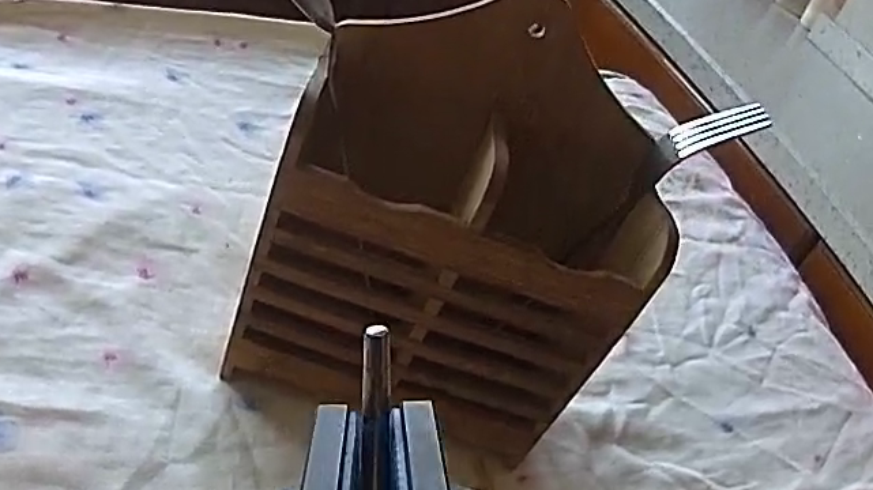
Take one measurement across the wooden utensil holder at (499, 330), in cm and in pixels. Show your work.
Actual span ≈ 14.3 cm
Edge pixels: (264, 215), (607, 355)
Span in the image = sqrt((607 - 264)^2 + (355 - 215)^2) = 370 px
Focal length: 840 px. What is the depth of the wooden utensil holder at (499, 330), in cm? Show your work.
Distance from the camera = focal length * actual span / span in the image = 840 * 14.3 / 370 = 32.5 cm
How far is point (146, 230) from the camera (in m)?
0.401
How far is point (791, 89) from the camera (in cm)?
76.1
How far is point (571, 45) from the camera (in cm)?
31.5
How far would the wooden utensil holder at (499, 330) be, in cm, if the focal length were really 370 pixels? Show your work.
Distance from the camera = focal length * actual span / span in the image = 370 * 14.3 / 370 = 14.3 cm
